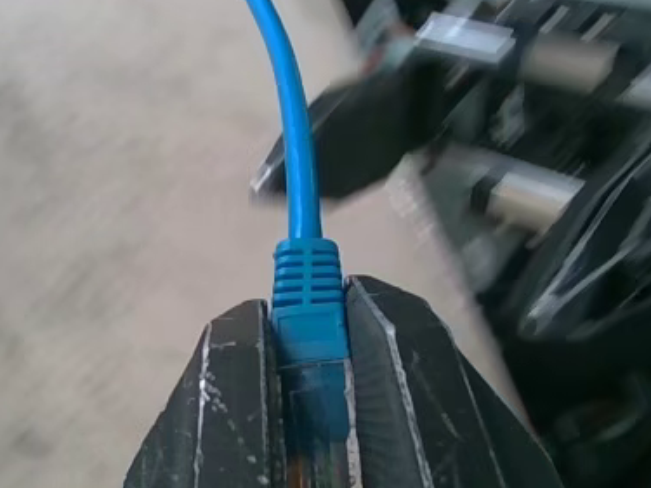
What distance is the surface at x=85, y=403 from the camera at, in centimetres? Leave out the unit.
16.0
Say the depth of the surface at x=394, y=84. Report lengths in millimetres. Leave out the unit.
160
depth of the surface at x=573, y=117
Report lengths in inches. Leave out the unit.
6.3
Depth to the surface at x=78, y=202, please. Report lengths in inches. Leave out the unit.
8.3
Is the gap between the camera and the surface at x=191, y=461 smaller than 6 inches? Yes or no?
Yes
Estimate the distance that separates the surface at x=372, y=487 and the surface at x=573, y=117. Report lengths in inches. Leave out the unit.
4.5
